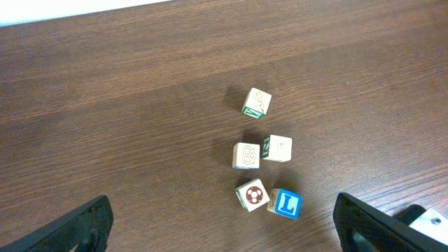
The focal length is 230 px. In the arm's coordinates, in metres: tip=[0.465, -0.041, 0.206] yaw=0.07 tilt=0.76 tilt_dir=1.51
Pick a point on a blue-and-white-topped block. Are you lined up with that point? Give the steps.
Blue-and-white-topped block: at (285, 199)
Going straight down, the gripper lands at: (204, 198)
Gap right in the picture: about 0.099 m
Gap up in the picture: about -0.001 m
Picture right, in the arm's axes = (cos(yaw), sin(yaw)) = (cos(0.07), sin(0.07)) = (0.998, 0.070)
Picture up, in the arm's axes = (-sin(yaw), cos(yaw)) = (-0.070, 0.998)
Move = gap right * picture right + gap up * picture up = 0.099 * (0.998, 0.070) + (-0.001) * (-0.070, 0.998) = (0.099, 0.006) m
Goal = tip + move = (0.465, -0.041) + (0.099, 0.006) = (0.564, -0.035) m
Length of the move = sqrt(0.099^2 + 0.006^2) = 0.099 m
Lined up (within 0.02 m)? 0.099 >= 0.02, so no
